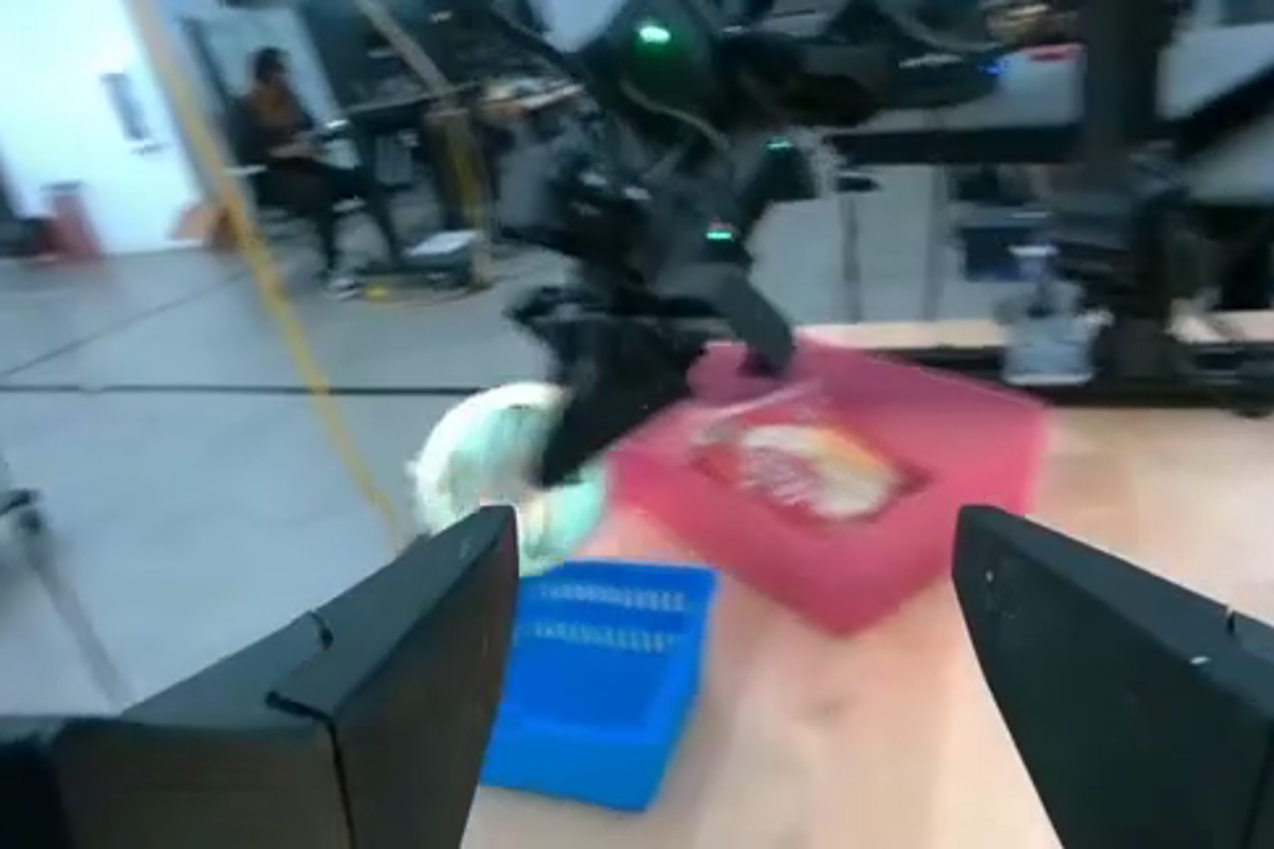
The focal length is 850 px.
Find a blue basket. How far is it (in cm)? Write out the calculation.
Pixel: (609, 624)
Opposite edges: (575, 797), (625, 564)
Apparent span = √((625 − 575)² + (797 − 564)²) = 238 px
Physical span ≈ 11.3 cm
Distance = focal length × physical span / apparent span = 850 × 11.3 / 238 = 40.4 cm
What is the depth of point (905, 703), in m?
0.394
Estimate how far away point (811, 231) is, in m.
3.965
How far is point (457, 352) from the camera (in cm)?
345.9
